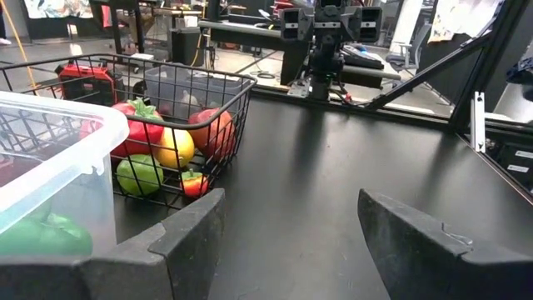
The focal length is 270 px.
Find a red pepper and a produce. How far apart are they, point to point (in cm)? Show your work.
Red pepper: at (195, 180), depth ~ 33.8 cm
Produce: at (141, 159), depth ~ 31.6 cm
Gap across the image ~ 6.3 cm
Depth gap = 33.8 - 31.6 = 2.2 cm
Straight-line distance = sqrt(gap across the image**2 + depth gap**2) = sqrt(6.3**2 + 2.2**2) = 6.7 cm
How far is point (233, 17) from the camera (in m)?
1.202
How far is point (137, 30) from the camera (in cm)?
420.8
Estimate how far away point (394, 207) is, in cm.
8.6
